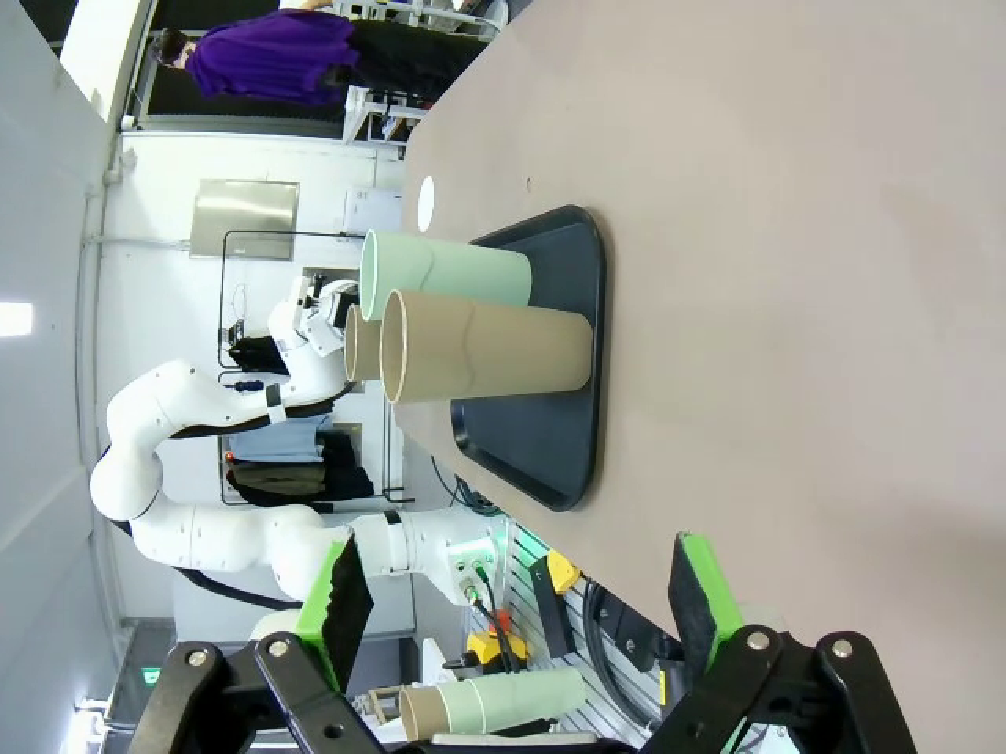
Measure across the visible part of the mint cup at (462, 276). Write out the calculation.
Real span ≈ 16.8 cm
Opposite edges: (360, 276), (530, 276)
Span in pixels = 530 − 360 = 170 px
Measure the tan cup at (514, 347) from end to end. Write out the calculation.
Real span ≈ 16.9 cm
Opposite edges: (381, 347), (591, 347)
Span in pixels = 591 − 381 = 210 px
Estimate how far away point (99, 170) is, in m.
3.216
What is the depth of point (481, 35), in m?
2.839
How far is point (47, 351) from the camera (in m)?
2.735
